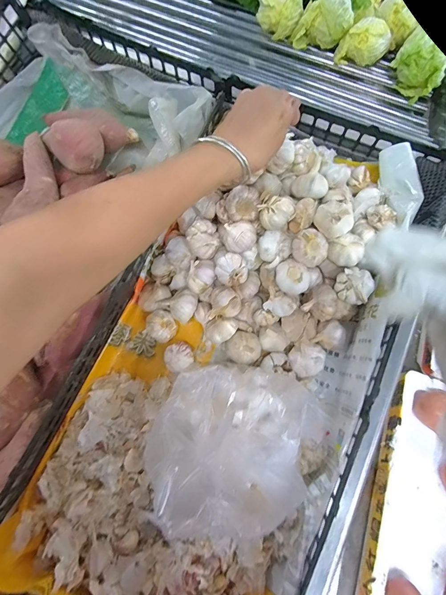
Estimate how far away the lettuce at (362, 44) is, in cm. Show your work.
Edge pixels: (381, 18), (338, 64)
Real size: about 15.6 cm
Apparent size = sqrt((381 - 338)^2 + (64 - 18)^2) = 63 px
Focal length: about 320 px
Depth = focal length * real size / apparent size = 320 * 15.6 / 63 = 79.2 cm
